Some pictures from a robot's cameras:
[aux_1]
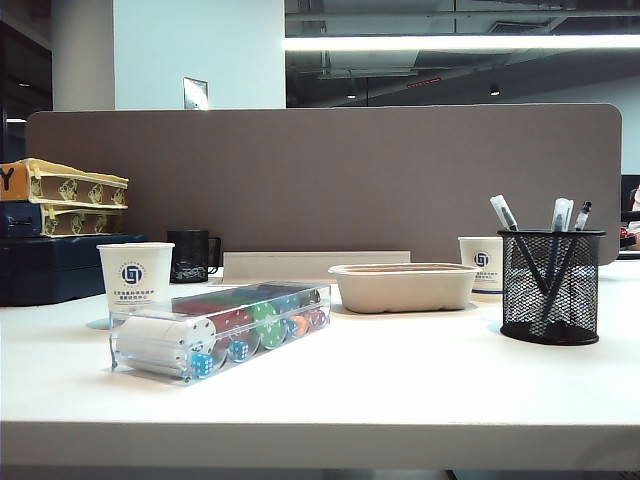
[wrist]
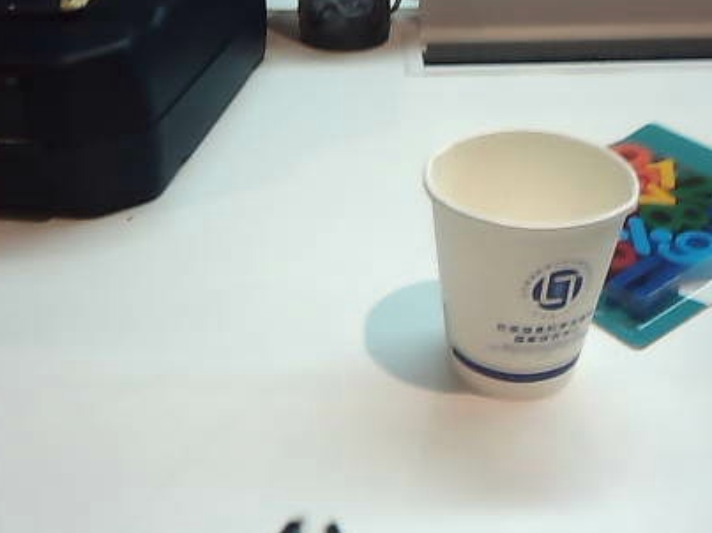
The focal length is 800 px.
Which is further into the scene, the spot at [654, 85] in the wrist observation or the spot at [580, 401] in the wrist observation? the spot at [654, 85] in the wrist observation
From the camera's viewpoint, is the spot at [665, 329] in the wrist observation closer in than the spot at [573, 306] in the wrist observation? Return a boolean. false
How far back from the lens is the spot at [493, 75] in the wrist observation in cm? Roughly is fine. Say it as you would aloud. fifty-eight centimetres
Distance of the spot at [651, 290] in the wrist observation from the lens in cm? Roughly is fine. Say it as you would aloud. thirty-five centimetres
